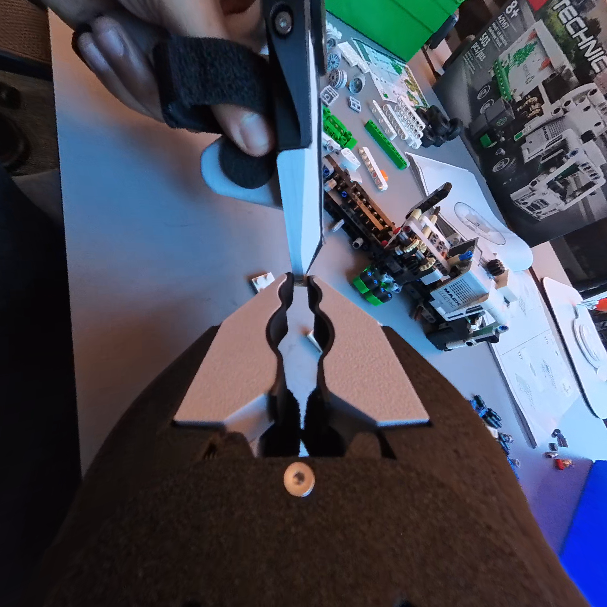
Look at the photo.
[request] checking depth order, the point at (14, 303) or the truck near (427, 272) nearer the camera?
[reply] the point at (14, 303)
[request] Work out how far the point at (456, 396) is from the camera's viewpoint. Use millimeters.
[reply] 70 millimeters
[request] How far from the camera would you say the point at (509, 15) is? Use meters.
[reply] 0.384 meters
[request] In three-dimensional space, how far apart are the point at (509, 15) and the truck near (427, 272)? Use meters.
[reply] 0.497 meters
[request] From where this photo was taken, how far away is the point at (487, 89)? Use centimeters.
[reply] 42.6 centimeters
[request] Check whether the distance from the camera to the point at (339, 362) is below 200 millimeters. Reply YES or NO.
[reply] YES
